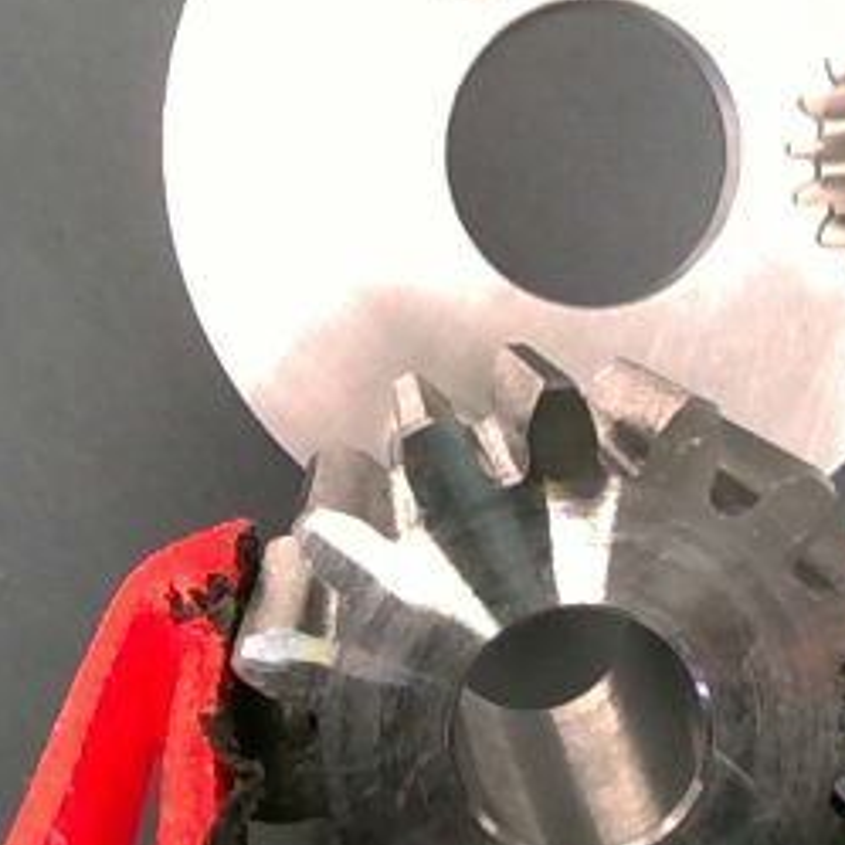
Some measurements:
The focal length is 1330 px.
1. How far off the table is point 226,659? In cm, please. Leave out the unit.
14
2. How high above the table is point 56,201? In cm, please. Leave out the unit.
0
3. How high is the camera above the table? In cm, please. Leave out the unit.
22
